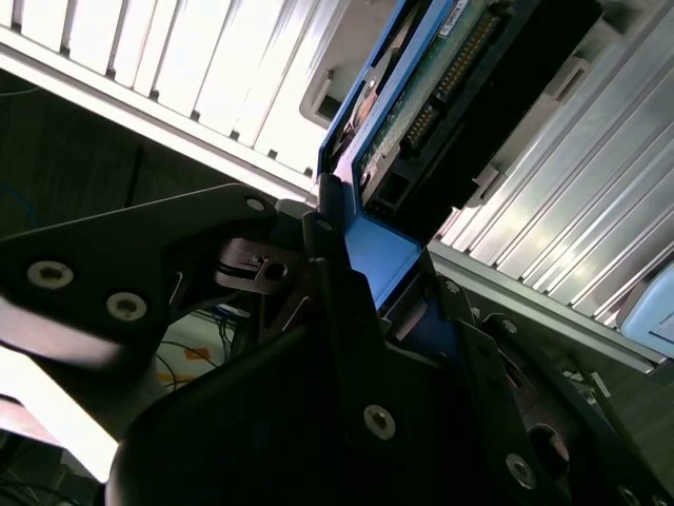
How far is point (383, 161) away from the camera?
0.13 m

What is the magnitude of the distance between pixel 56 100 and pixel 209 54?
44.48 inches

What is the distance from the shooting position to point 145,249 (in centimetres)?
8.1

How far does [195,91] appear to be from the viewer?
38.2 cm

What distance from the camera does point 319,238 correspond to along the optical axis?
10.9 cm

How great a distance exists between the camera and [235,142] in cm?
40.7

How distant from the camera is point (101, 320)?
65mm

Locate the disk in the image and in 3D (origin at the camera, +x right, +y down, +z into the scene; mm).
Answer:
(442,95), at (29, -43, 114)

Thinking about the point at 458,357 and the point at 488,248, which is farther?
the point at 488,248

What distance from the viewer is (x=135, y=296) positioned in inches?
2.80

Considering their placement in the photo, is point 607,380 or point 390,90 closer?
point 390,90

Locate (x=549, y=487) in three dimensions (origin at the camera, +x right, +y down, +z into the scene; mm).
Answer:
(36, 40, 69)

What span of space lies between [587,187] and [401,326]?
393mm

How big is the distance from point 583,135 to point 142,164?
1247 millimetres

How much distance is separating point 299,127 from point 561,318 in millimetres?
397

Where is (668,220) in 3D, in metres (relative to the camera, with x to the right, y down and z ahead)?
(0.361, -0.033, 0.448)

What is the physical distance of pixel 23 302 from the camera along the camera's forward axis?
6.2 cm
